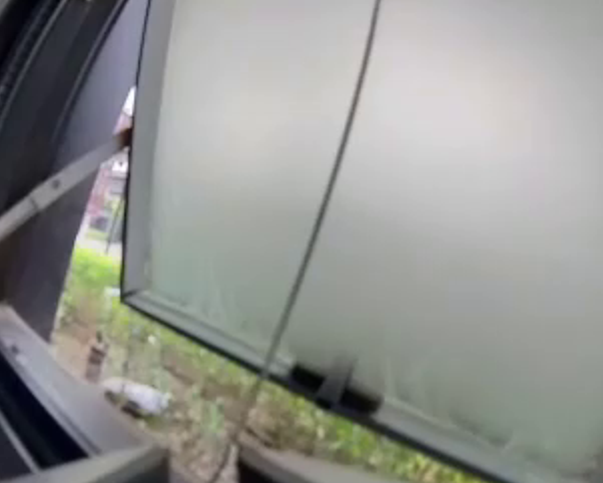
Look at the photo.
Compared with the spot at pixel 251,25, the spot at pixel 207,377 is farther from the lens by 115.1 cm.
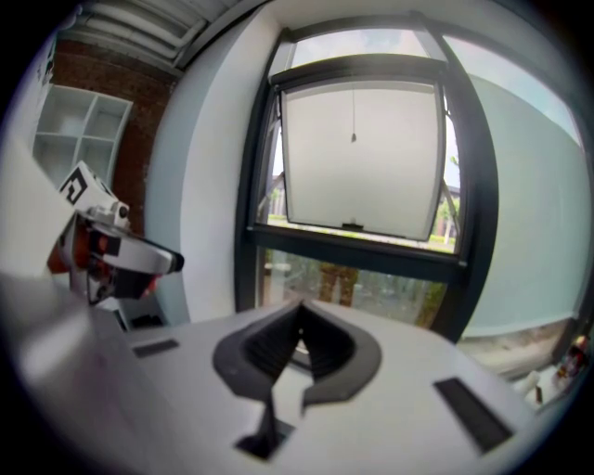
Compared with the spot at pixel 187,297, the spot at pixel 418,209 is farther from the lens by 15.0 cm.
